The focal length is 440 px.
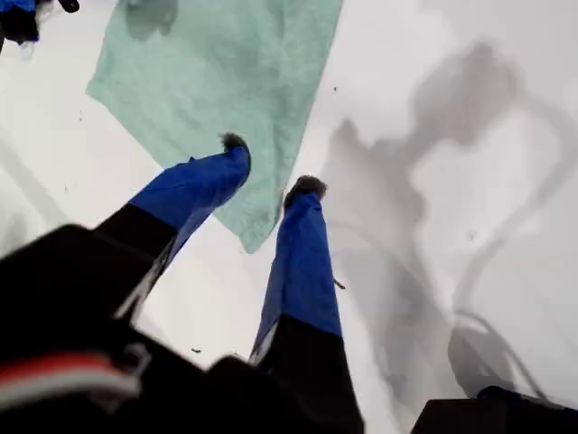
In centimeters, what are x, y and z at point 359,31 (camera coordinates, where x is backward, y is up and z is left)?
(-30.6, 12.8, -5.1)

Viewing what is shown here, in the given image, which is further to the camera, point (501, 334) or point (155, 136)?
point (155, 136)

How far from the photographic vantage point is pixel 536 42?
0.255 metres

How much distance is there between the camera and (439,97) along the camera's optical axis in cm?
28.3

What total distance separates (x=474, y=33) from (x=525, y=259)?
139mm

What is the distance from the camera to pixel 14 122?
532 millimetres

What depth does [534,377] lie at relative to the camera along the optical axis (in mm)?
265

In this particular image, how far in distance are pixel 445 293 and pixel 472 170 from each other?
80mm

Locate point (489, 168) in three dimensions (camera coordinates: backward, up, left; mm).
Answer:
(-271, 29, -124)

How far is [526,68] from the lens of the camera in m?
0.258

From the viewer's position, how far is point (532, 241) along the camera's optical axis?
262 mm

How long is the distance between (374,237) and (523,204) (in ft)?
0.307

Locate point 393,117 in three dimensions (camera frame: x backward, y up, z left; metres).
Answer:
(-0.298, 0.067, -0.072)

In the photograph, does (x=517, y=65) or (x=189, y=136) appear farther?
(x=189, y=136)

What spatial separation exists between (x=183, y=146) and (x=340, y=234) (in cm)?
16.7

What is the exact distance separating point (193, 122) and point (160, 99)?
47 millimetres

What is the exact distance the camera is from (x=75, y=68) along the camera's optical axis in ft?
1.540

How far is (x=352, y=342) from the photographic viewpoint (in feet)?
1.057

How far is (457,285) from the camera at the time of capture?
284mm

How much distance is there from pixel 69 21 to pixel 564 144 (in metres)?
0.472
